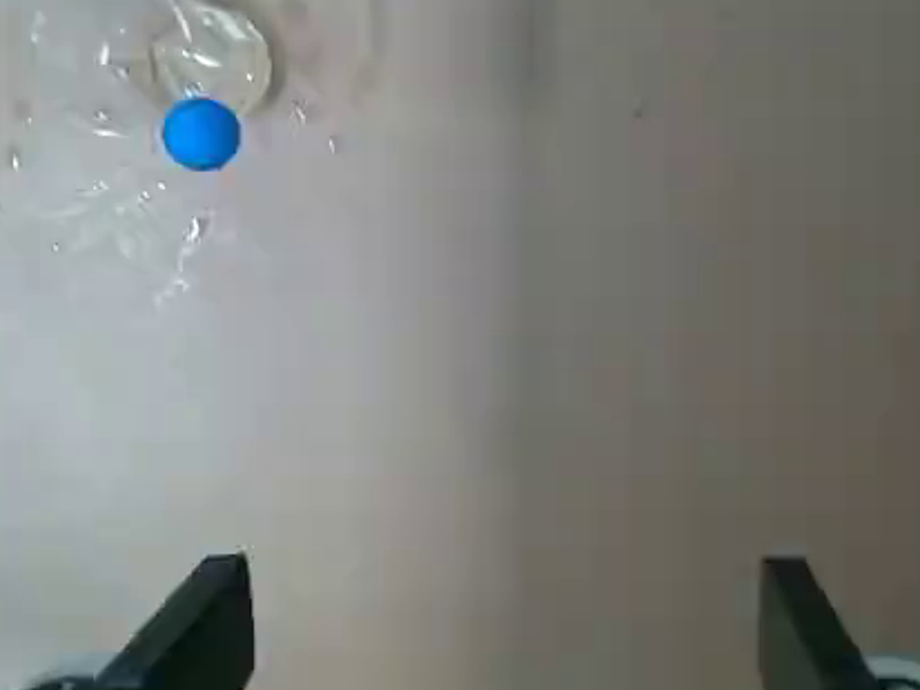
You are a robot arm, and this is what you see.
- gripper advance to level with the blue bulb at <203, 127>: 24.3 centimeters
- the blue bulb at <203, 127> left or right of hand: left
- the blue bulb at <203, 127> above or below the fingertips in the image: above
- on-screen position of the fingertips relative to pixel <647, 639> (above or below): above
